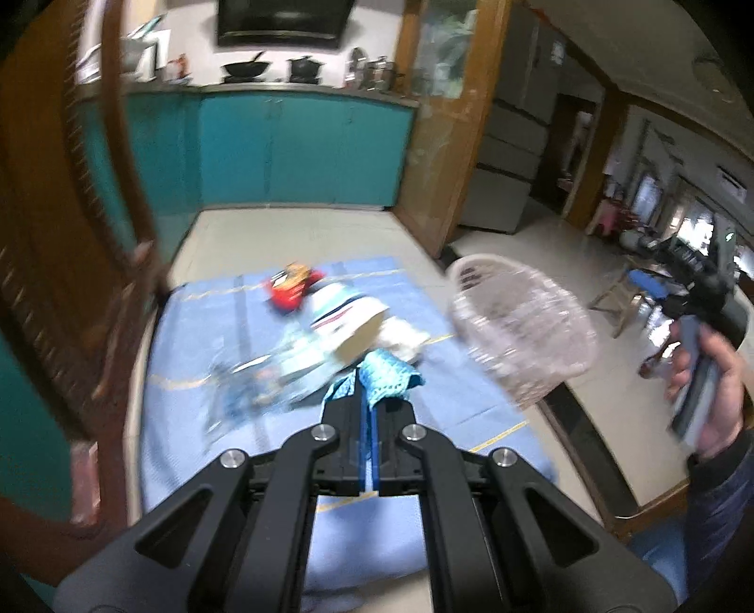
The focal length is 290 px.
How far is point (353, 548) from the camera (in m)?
0.17
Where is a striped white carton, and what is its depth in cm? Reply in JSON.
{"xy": [344, 321], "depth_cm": 30.6}
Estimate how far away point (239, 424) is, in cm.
24.5
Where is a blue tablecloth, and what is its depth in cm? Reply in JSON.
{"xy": [198, 340], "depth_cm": 31.2}
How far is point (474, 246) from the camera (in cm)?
176.5
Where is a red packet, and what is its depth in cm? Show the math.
Position in the image: (292, 285)
Edges: (273, 308), (306, 265)
Size in pixels = √((306 − 273)² + (308 − 265)²) = 54 px
Real size ≈ 7.4 cm
Depth = focal length × real size ÷ size in pixels = 290 × 7.4 ÷ 54 = 39.7 cm
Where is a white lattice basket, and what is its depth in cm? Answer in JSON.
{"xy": [519, 330], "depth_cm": 51.8}
